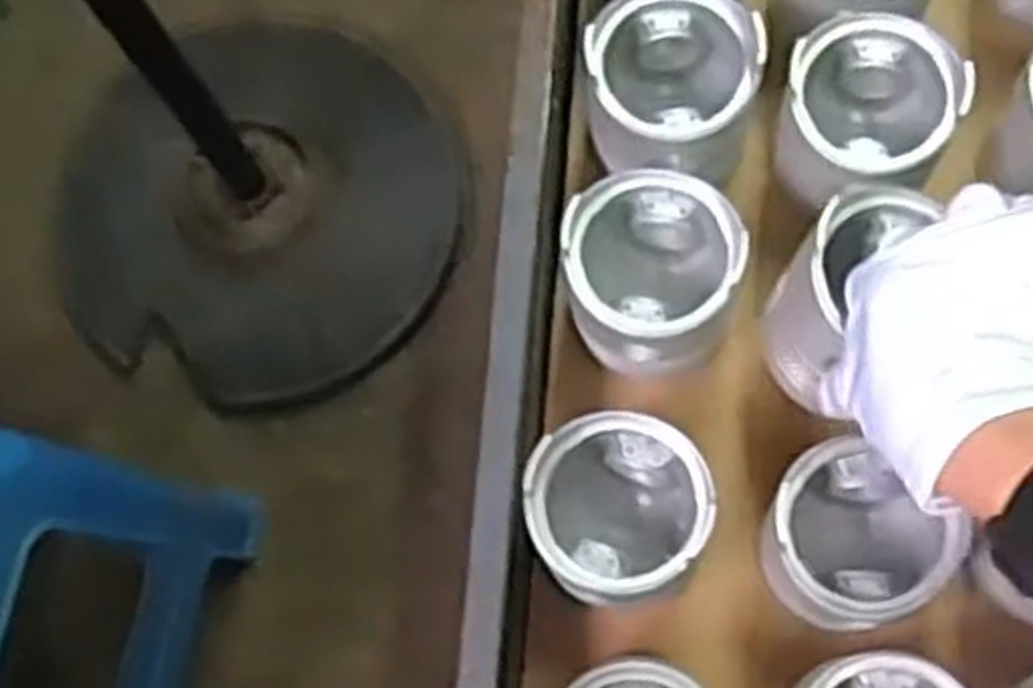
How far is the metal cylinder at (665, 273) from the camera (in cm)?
67.0
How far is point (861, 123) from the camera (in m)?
0.647
